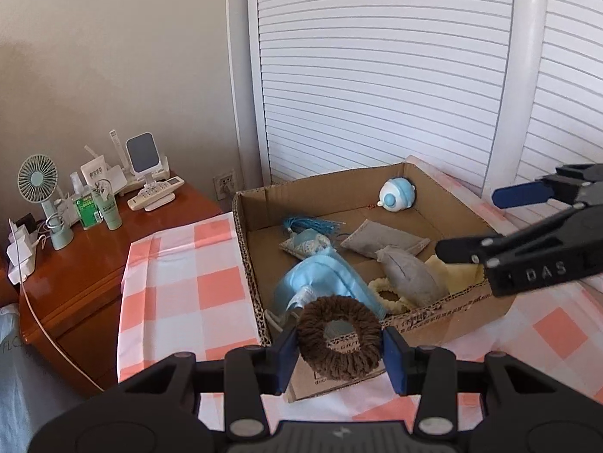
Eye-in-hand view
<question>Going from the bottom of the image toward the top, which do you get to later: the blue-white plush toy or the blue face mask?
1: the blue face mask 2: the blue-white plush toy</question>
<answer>2</answer>
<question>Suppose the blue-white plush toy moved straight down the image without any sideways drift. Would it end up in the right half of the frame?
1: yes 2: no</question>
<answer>1</answer>
